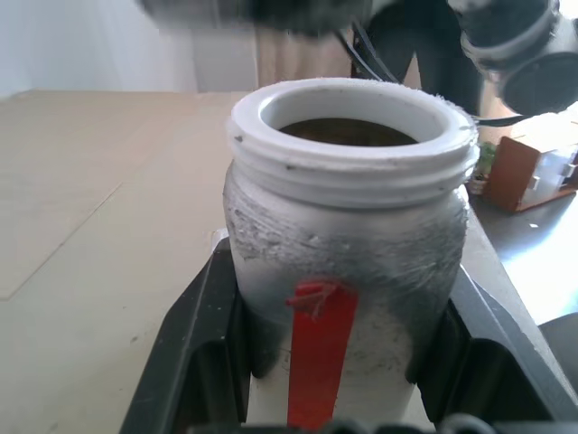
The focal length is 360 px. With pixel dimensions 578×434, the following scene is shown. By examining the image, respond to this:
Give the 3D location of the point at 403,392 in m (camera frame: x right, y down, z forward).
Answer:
(0.023, 0.035, 0.071)

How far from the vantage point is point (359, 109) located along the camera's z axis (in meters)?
0.068

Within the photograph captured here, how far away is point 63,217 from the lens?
0.359 metres

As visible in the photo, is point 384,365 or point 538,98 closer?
point 384,365

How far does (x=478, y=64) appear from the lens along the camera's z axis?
272 mm

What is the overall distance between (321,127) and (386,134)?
0.013 meters

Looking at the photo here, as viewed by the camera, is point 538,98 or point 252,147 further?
point 538,98

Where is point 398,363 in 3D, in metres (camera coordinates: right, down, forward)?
(0.020, 0.027, 0.065)

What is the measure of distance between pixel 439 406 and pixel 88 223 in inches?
14.37

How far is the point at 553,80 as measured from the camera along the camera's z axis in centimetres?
25.9

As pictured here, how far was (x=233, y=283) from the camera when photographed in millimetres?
69

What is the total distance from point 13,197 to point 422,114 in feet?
1.535

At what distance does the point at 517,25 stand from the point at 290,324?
0.906ft

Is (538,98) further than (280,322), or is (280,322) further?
(538,98)

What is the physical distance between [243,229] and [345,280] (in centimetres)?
1.8

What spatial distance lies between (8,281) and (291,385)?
32.0 centimetres

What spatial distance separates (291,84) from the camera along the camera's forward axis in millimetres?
67

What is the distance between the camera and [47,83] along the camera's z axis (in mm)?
810

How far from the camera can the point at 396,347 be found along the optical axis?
62 mm

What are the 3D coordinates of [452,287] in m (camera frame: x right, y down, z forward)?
(0.032, 0.014, 0.069)

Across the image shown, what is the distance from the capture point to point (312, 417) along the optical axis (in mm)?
71
